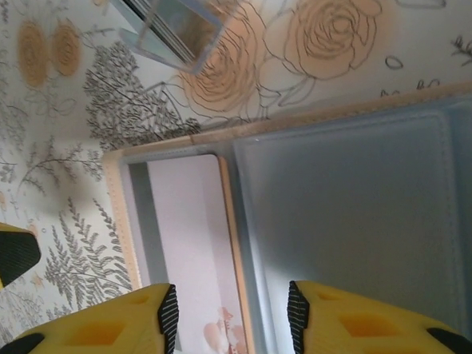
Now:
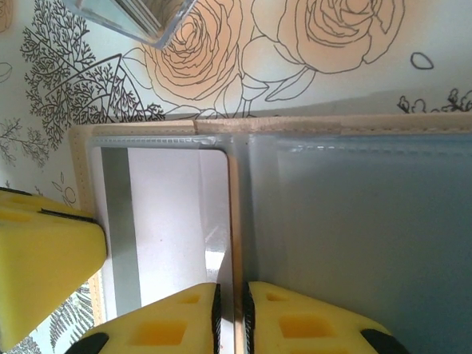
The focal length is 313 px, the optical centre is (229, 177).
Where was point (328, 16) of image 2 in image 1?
[321, 37]
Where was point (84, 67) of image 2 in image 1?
[134, 95]
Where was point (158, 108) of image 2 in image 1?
[194, 121]
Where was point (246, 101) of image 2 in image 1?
[263, 107]
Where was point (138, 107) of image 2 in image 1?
[178, 122]
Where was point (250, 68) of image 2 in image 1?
[265, 82]
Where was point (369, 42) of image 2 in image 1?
[353, 53]
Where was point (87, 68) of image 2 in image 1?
[137, 95]
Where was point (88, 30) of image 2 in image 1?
[137, 66]
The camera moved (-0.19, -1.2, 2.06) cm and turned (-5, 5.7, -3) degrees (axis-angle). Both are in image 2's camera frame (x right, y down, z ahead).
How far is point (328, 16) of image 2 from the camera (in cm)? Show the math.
Same point in image 1: (321, 37)
Lens distortion: small
With the camera's turn undone = (321, 37) rotated by (5, -5.7, 3) degrees = (299, 11)
Shift in x = 299 − 328 = -29 px
Pixels from centre = 299 − 229 = 70 px
Depth = (focal length × move right − pixels from centre × move ahead) ÷ shift = (313 × (-0.19) − 70 × 2.06) ÷ (-29) = (-59.47 − 144.2) ÷ (-29) = -203.67 ÷ (-29) = 7.0 cm
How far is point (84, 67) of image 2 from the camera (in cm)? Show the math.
Same point in image 1: (134, 95)
Lens distortion: small
With the camera's turn undone = (134, 95) rotated by (5, -5.7, 3) degrees = (101, 55)
Shift in x = 101 − 84 = 17 px
Pixels from centre = 101 − 229 = -128 px
Depth = (focal length × move right − pixels from centre × move ahead) ÷ shift = (313 × (-0.19) − (-128) × 2.06) ÷ 17 = (-59.47 − (-263.68)) ÷ 17 = 204.21 ÷ 17 = 12.0 cm
